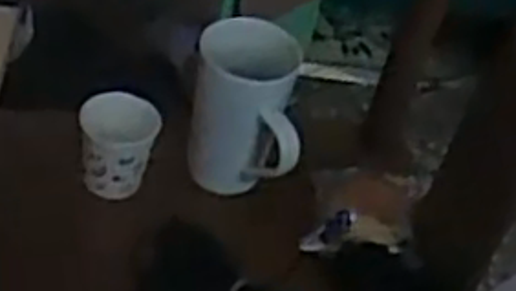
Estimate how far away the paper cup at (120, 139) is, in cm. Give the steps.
Opposite edges: (118, 90), (118, 200)
Actual span ≈ 9.7 cm
Span in pixels = 200 - 90 = 110 px
Focal length ≈ 1120 px
Depth = focal length × actual span / span in pixels = 1120 × 9.7 / 110 = 98.8 cm
